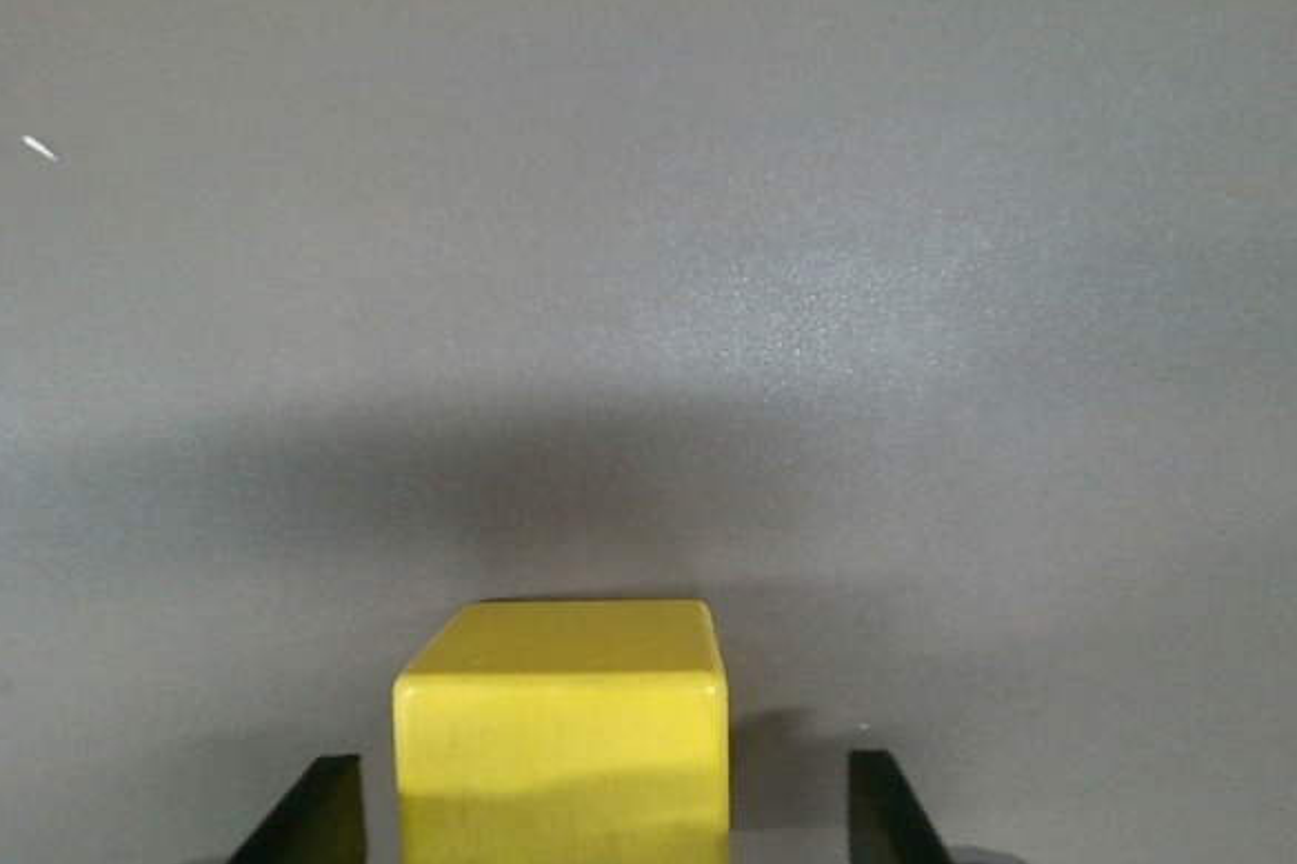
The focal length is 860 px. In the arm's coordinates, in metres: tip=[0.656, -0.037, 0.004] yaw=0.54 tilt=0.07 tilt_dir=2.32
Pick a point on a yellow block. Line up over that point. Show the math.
Yellow block: at (567, 791)
Where the gripper would land: (606, 771)
Error right in the image ≈ -0.003 m
Error up in the image ≈ 0.011 m, ignoring height (the point only appears below the landing spot because of the viewpoint)
Image right, in the arm's axes = (cos(yaw), sin(yaw)) = (cos(0.54), sin(0.54)) = (0.858, 0.514)
Image up, in the arm's axes = (-sin(yaw), cos(yaw)) = (-0.514, 0.858)
Move = error right · image right + error up · image up = -0.003 · (0.858, 0.514) + 0.011 · (-0.514, 0.858) = (-0.008, 0.008) m
Goal = tip + move = (0.656, -0.037) + (-0.008, 0.008) = (0.648, -0.029) m
Length of the move = √((-0.008)² + 0.008²) = 0.011 m
Already lined up (within 0.02 m)? 0.011 < 0.02, so yes
